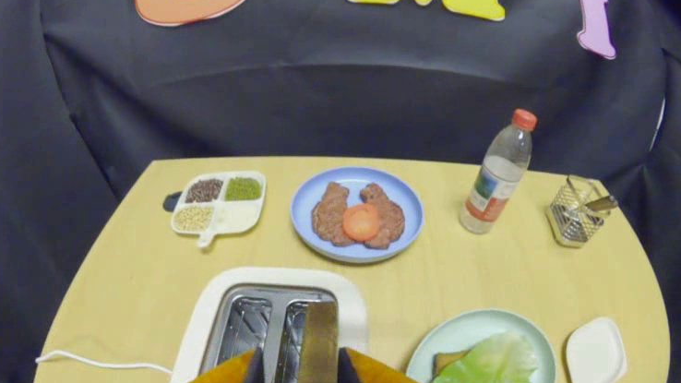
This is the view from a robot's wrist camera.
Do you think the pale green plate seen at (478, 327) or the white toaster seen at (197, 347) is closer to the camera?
white toaster
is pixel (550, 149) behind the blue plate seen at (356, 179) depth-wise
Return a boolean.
True
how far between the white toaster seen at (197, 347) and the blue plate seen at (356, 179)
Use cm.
42.9
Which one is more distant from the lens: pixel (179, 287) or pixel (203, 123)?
pixel (203, 123)
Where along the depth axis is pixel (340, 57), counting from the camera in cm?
57.2
